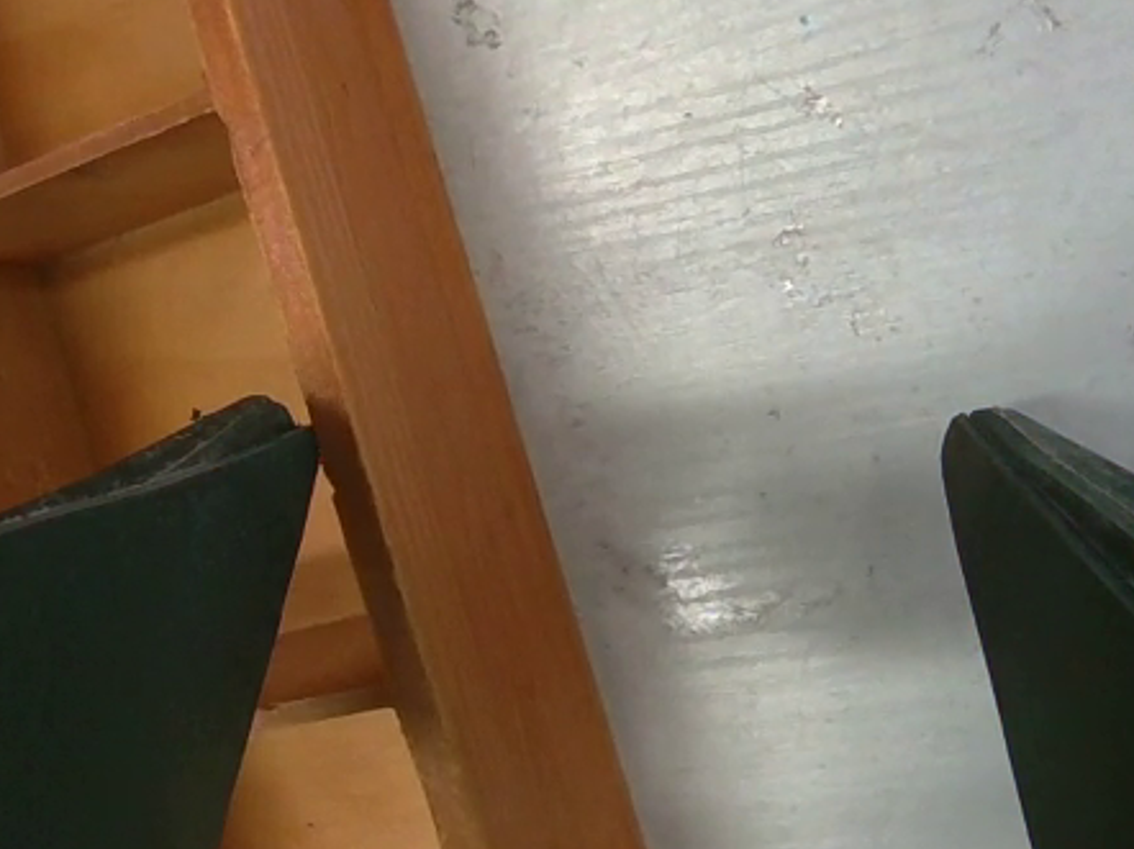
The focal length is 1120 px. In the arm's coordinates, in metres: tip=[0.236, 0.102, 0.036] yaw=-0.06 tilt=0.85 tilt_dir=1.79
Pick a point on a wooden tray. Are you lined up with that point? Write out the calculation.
Wooden tray: pixel (106, 183)
Spot straight below the gripper: (689, 385)
Offset right in the image ≈ -0.083 m
Offset up in the image ≈ 0.033 m
Image right, in the arm's axes = (cos(yaw), sin(yaw)) = (cos(-0.06), sin(-0.06)) = (0.998, -0.060)
Image up, in the arm's axes = (-sin(yaw), cos(yaw)) = (0.060, 0.998)
Move = offset right * image right + offset up * image up = -0.083 * (0.998, -0.060) + 0.033 * (0.060, 0.998) = (-0.081, 0.038) m
Target = tip + move = (0.236, 0.102) + (-0.081, 0.038) = (0.155, 0.140) m
Length of the move = sqrt((-0.081)^2 + 0.038^2) = 0.089 m
Lined up (within 0.02 m)? 0.089 >= 0.02, so no
